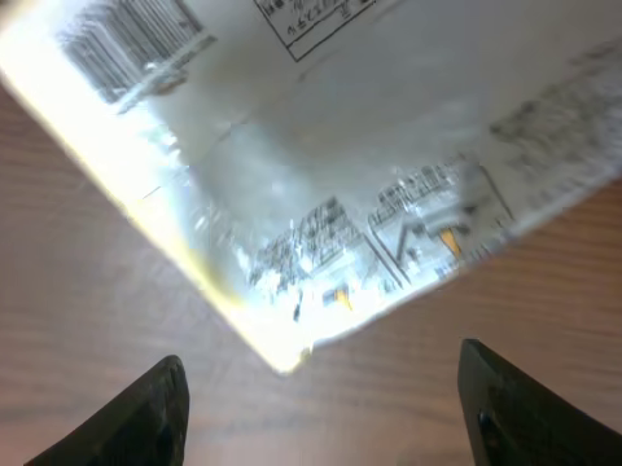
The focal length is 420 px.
Question: Camera distance of the white packet at column 327, row 170? Give it in centimeters. Roughly is fine.
Answer: Approximately 10 centimeters.

Question: For point column 119, row 145 and point column 248, row 365, whose distance to the camera is larger?
Answer: Point column 248, row 365.

Question: i need the depth for point column 463, row 256
Give it in centimeters. Roughly is fine.
Answer: Approximately 11 centimeters.

Question: Range to the barcode at column 134, row 45? Give it in centimeters. Roughly is fine.
Answer: Approximately 8 centimeters.

Question: Depth of point column 338, row 137 from the viewer? Give it in centimeters. Roughly is fine.
Answer: Approximately 9 centimeters.

Question: What distance is point column 280, row 162 from the camera at? Give it in centimeters. Roughly is fine.
Answer: Approximately 10 centimeters.

Question: Please report the distance between the lens and point column 152, row 231. Give it in centimeters. Roughly is fine.
Answer: Approximately 10 centimeters.

